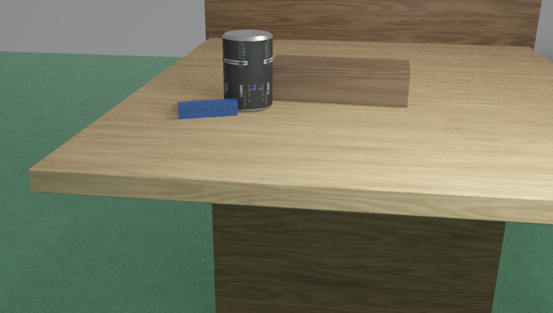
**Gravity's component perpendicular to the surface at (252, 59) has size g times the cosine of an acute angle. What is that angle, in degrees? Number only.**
90

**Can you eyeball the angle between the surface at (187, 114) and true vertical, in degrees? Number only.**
0

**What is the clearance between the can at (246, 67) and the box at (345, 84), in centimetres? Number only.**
0.8

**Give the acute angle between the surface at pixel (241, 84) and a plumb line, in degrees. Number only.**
0

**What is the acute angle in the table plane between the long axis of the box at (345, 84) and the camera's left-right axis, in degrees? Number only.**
10

